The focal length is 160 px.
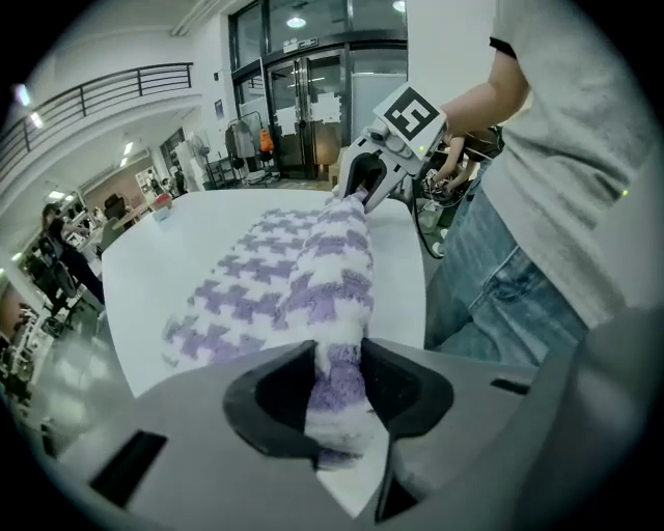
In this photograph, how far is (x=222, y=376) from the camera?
49 millimetres

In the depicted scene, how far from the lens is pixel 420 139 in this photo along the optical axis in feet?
0.50

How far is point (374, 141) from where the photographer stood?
0.20 metres

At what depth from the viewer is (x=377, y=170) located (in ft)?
0.84

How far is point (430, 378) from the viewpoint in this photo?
5.0 centimetres

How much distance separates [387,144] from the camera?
0.19 m

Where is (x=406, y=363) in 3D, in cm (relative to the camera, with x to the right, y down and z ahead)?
(3.4, 4.6, 6.4)

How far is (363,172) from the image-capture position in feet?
0.86

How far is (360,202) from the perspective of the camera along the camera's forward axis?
245 millimetres

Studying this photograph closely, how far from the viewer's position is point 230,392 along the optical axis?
4.1 cm
